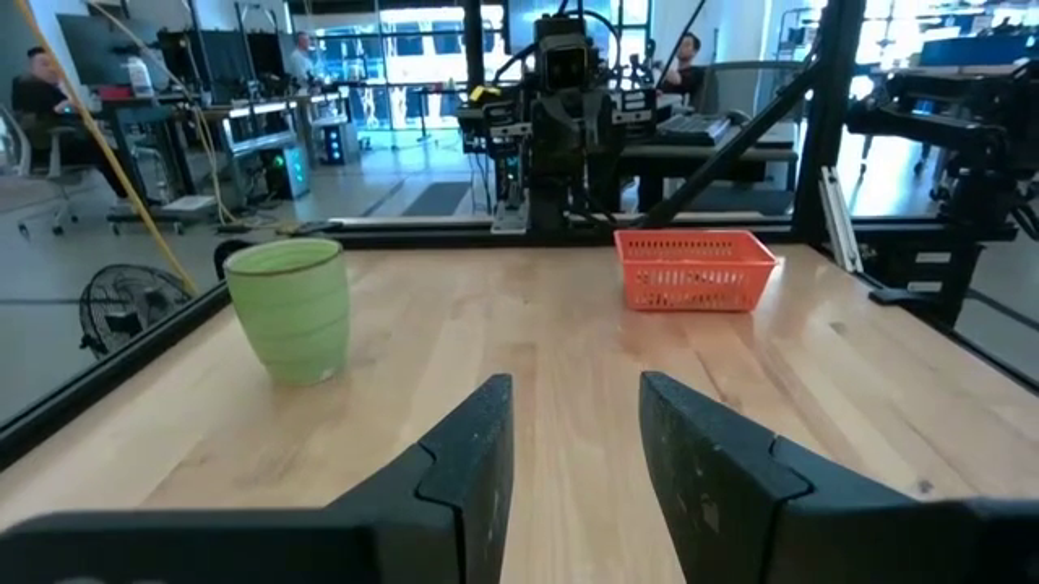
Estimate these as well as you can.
Question: To put the tray seen at 695,266 where the round green mug seen at 293,309 is, should it go right or left in the photo?
Answer: left

Question: Given a maximum jaw aperture of 3 in, is the tray seen at 695,266 narrow enough to be grasped between the jaws?
Answer: no

